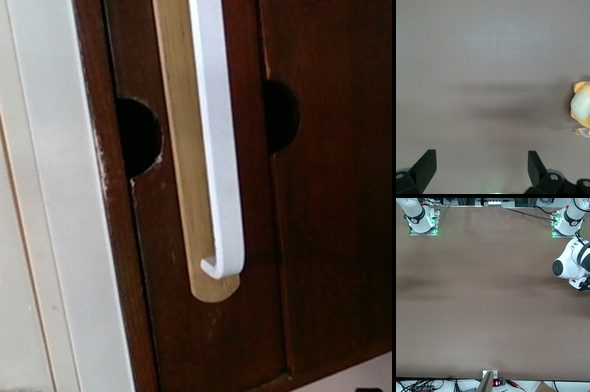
> Range to the handle at (213, 107)?
0.250 meters or so.
> Camera distance of the spot at pixel (318, 192)?
About 0.314 meters from the camera.
> Identify the one closer to the camera: the spot at pixel (110, 76) or the spot at pixel (251, 386).
That's the spot at pixel (110, 76).
> Find the depth of the spot at pixel (212, 376).
Around 0.318 meters.
> What distance separates the spot at pixel (41, 280) from the camera?
0.272 meters from the camera.
> What's the z-distance of the spot at pixel (101, 210) from the camera?
Its depth is about 0.275 meters.
> Could you estimate how far the spot at pixel (251, 256) is from the camera?
Somewhere near 0.308 meters.
